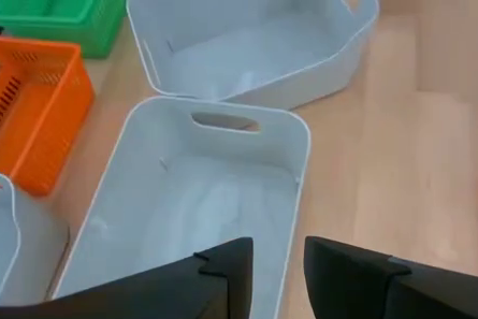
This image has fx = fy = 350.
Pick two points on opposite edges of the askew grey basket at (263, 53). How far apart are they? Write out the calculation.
Actual span ~ 20.3 cm
Edges: (141, 54), (360, 54)
Span in the image = 360 - 141 = 219 px
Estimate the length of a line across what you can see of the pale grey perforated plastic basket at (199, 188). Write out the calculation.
Actual span ~ 15.8 cm
Edges: (100, 183), (287, 257)
Span in the image = sqrt((287 - 100)**2 + (257 - 183)**2) = 201 px
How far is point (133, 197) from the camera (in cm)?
28.9
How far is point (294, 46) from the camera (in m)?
0.386
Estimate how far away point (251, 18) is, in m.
0.394
